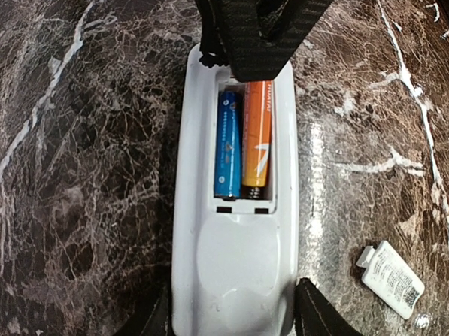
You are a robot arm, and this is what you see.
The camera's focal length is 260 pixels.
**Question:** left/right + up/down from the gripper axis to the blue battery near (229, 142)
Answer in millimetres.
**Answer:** left by 2 millimetres, up by 53 millimetres

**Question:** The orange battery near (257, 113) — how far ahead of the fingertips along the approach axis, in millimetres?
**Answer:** 33 millimetres

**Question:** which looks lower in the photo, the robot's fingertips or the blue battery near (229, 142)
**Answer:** the robot's fingertips

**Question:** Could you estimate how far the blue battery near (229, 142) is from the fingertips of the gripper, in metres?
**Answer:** 0.059 metres

